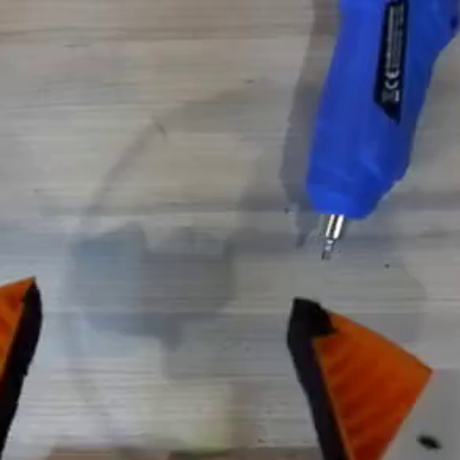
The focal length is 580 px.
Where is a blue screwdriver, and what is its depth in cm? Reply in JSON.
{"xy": [370, 103], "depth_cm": 25.6}
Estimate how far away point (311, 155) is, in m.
0.279
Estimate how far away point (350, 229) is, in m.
0.311
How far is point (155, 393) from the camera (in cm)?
33.7
